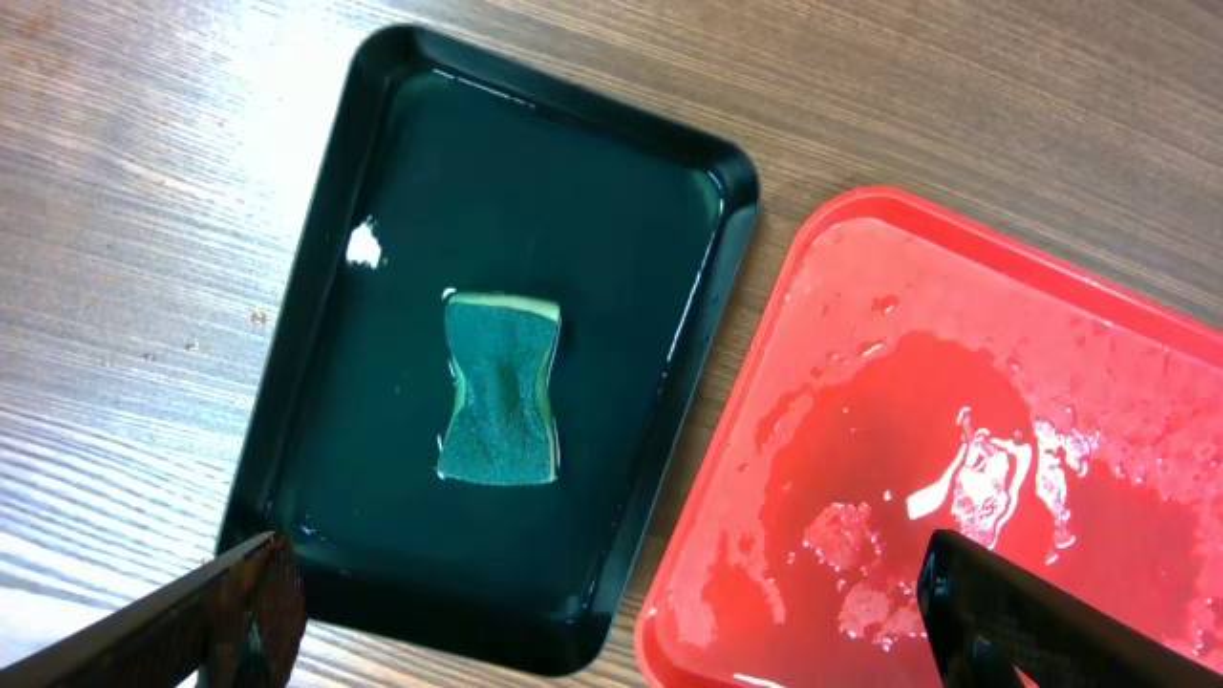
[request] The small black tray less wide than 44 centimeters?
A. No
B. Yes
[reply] B.
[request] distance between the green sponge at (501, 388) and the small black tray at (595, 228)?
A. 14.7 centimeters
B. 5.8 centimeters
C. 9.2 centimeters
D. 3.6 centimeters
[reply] C.
